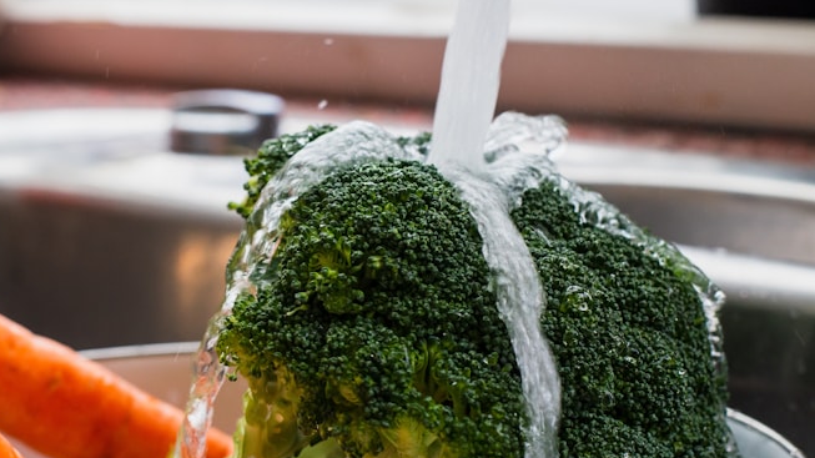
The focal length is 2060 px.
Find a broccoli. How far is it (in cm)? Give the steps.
Pixel: (448, 386)
Edge pixels: (209, 346), (728, 431)
Apparent size = √((728 - 209)² + (431 - 346)²) = 526 px
Real size ≈ 13.6 cm
Distance = focal length · real size / apparent size = 2060 · 13.6 / 526 = 53.3 cm
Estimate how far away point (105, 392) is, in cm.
63.1
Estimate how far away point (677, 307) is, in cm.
56.5
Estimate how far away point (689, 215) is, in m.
0.785
